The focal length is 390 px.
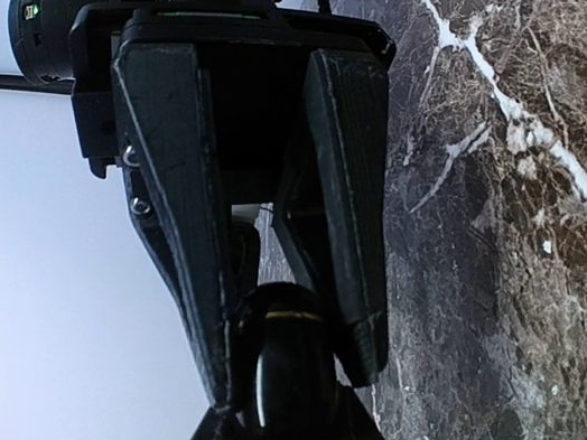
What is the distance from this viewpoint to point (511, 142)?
5.22 inches

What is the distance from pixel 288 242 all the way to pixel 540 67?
0.114 meters

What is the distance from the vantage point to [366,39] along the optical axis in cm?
11.5

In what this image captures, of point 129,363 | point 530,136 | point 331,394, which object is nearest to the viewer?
point 331,394

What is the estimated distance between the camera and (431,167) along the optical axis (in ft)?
0.618

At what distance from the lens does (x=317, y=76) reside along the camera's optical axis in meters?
0.091

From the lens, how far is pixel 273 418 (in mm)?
66

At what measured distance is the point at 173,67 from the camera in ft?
0.251

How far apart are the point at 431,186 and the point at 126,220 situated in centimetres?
67.2

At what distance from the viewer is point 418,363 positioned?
175mm

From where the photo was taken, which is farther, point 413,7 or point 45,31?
point 413,7

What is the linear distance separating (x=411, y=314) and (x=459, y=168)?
0.255ft

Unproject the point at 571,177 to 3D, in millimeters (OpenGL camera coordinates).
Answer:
(91, 13, -103)

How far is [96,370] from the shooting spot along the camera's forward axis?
1.922 ft

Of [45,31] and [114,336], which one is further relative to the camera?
[114,336]

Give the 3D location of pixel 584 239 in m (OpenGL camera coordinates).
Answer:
(0.090, -0.007, -0.096)

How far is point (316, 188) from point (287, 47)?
1.74 inches

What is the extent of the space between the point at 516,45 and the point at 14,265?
81.7 cm

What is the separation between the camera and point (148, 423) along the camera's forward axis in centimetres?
57.2

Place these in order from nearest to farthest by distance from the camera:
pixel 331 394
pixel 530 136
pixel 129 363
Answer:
pixel 331 394 → pixel 530 136 → pixel 129 363

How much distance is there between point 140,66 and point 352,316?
0.071m

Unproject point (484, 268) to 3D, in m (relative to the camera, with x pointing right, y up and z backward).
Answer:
(0.077, -0.020, -0.142)

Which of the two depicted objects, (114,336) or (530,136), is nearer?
(530,136)
